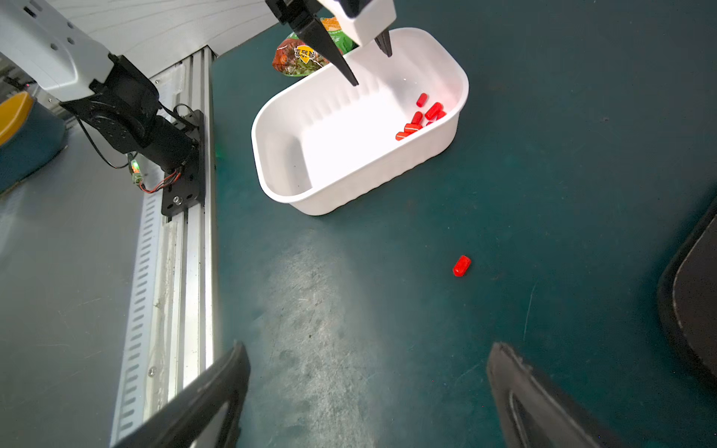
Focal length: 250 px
How far from the camera would you say the spot at (142, 342) is, in inches?
12.6 inches
More than 5.6 inches between the camera and the spot at (385, 400)?
yes
hey which is further back, the spot at (276, 291) or the spot at (359, 428)
the spot at (276, 291)
